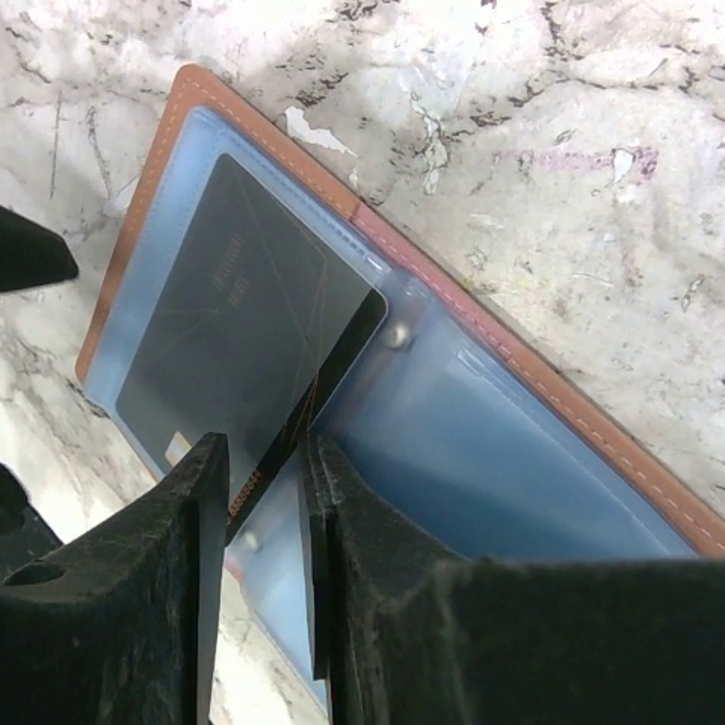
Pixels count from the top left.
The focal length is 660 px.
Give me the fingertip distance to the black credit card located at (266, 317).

Approx. 29 millimetres.

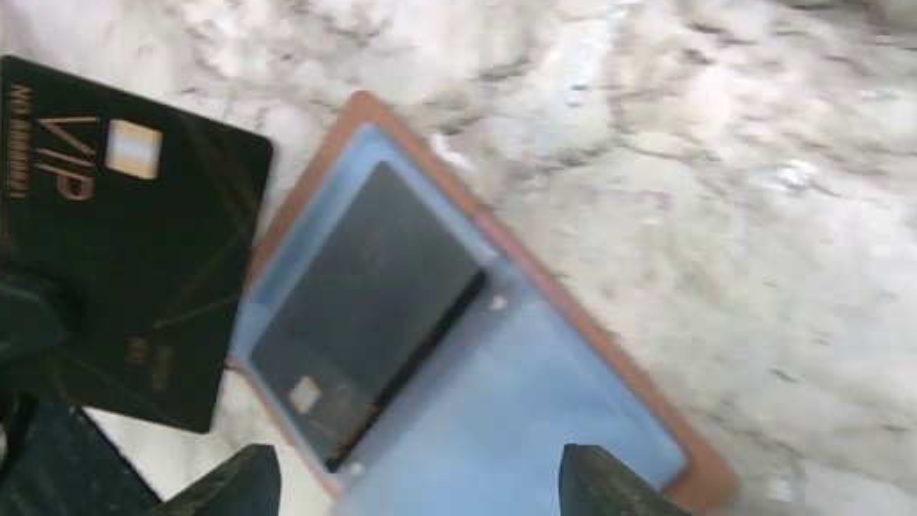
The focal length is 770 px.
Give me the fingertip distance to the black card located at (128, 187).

Approx. 83 millimetres.

